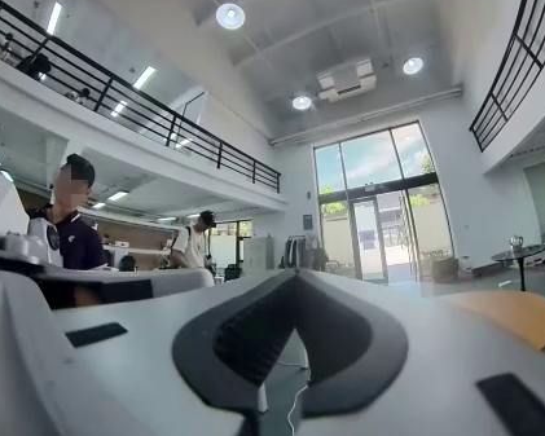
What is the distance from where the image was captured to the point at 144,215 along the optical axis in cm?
671.2

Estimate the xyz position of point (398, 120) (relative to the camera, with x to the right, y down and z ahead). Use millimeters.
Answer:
(3330, -2470, 4065)

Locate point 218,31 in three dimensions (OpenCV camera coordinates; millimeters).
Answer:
(-1379, -3971, 3050)

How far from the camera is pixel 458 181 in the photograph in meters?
3.21

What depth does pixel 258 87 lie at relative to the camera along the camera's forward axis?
467.0 cm

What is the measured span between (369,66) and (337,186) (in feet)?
10.34

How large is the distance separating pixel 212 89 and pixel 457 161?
601.5 cm

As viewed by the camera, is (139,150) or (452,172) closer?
(139,150)

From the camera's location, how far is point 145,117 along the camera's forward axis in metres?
3.11

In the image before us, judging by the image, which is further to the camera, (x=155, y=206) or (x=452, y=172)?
(x=155, y=206)

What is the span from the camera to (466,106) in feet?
9.22

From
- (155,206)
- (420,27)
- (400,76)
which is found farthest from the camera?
(155,206)

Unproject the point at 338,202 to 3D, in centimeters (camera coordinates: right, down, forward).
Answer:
(176.6, -38.0, 505.7)

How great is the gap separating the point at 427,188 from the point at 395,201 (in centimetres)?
86.4

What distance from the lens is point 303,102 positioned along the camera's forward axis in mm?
4012

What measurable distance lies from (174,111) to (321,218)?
4.28m

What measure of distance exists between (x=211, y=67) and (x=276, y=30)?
1.72 meters

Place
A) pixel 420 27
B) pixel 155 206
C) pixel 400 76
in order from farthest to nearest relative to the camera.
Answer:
pixel 155 206, pixel 400 76, pixel 420 27

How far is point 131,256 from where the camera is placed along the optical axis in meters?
5.91

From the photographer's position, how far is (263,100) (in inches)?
199.36

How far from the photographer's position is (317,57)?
3605mm

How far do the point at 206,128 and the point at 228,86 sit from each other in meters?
1.37

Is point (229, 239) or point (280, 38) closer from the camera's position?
point (280, 38)
